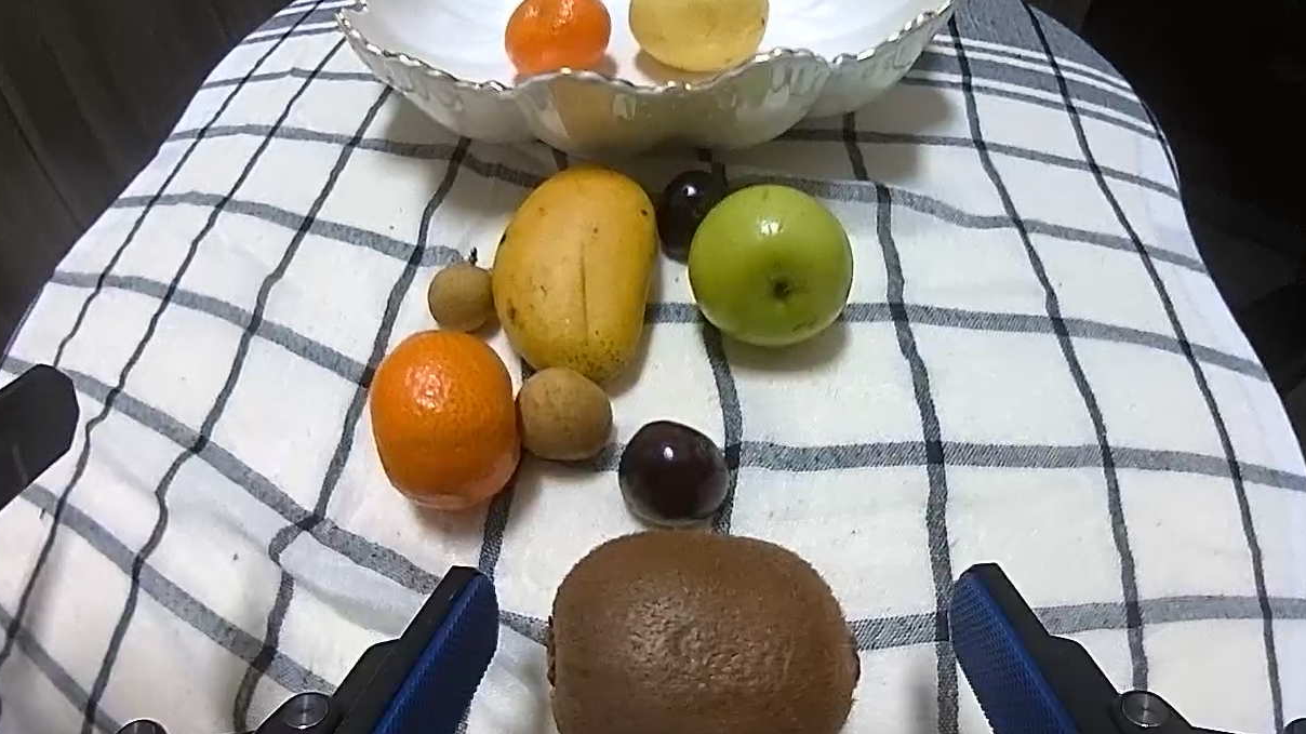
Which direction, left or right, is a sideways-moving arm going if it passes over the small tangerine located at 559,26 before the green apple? Right.
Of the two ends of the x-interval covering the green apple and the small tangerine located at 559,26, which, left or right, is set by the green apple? Right.
